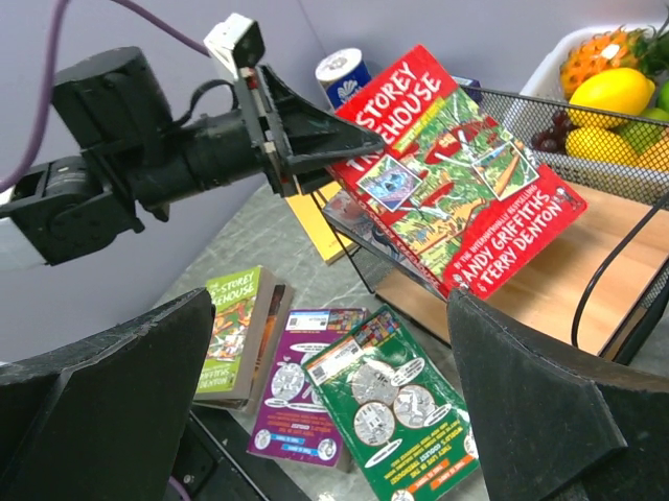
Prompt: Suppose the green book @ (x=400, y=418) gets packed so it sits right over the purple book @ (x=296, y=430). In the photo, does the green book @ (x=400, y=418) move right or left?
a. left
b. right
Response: a

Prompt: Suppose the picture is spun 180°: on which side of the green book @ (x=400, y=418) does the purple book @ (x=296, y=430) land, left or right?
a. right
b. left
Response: a

